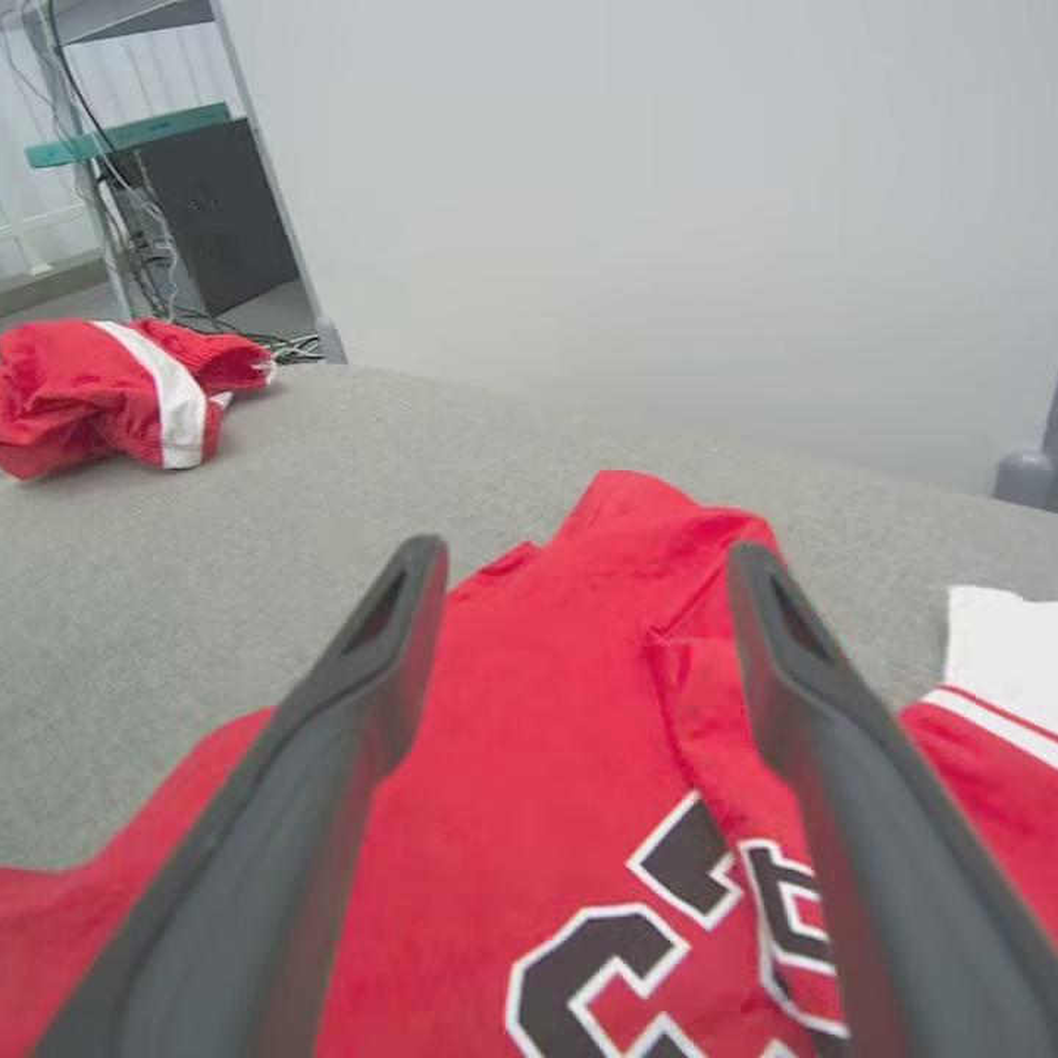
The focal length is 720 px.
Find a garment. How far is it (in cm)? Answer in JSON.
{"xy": [100, 387], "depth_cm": 40.6}
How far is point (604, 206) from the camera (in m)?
0.680
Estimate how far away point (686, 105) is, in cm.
58.0
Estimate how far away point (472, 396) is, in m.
0.512
